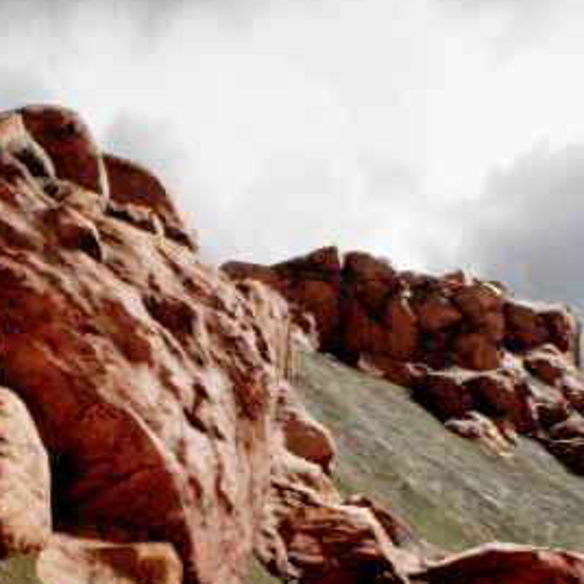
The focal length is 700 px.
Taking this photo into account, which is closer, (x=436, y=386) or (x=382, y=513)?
(x=382, y=513)

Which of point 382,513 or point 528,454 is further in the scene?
point 528,454

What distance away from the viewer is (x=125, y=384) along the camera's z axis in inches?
405

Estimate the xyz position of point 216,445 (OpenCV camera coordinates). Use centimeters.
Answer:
(-119, 246, 1091)

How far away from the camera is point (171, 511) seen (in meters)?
9.41

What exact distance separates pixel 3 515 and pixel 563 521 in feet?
160

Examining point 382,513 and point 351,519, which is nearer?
point 351,519

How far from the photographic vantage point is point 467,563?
1524 centimetres

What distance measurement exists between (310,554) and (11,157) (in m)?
10.2

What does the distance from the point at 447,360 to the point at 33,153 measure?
64.1m

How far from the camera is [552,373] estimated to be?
85.3m

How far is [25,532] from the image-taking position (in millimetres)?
7466

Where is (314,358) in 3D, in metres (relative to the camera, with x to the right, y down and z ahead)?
(1.63, 5.76, 59.28)

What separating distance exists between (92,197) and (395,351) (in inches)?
2202

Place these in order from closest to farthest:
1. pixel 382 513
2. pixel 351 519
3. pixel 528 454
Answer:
pixel 351 519, pixel 382 513, pixel 528 454

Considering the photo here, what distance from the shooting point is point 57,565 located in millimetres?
7702

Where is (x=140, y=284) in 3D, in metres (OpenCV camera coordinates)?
(-2.71, -0.11, 12.41)

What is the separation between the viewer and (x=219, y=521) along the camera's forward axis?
410 inches

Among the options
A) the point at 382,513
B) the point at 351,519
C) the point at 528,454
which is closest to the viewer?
the point at 351,519

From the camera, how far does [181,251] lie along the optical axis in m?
14.8

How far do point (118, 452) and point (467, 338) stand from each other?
71413 millimetres

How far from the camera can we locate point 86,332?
1061 cm

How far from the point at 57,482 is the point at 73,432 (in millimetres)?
765
